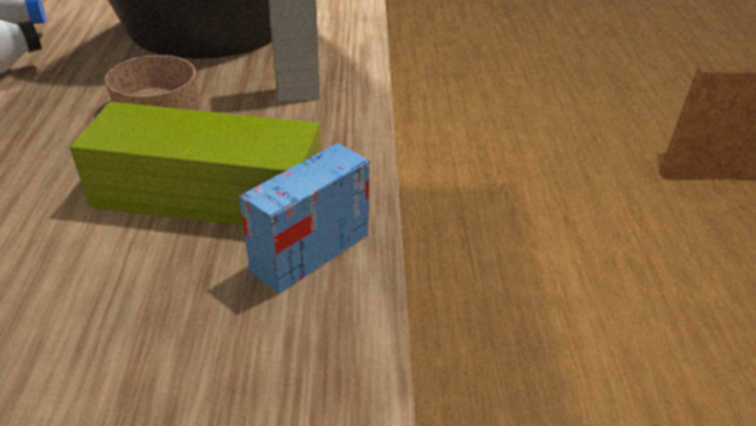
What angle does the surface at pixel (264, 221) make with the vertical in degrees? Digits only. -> 1
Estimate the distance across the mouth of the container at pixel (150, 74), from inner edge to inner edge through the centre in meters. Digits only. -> 0.077
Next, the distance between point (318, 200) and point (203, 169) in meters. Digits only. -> 0.100
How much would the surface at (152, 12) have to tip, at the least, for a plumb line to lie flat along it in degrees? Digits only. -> 16
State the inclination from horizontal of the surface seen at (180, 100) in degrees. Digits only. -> 87
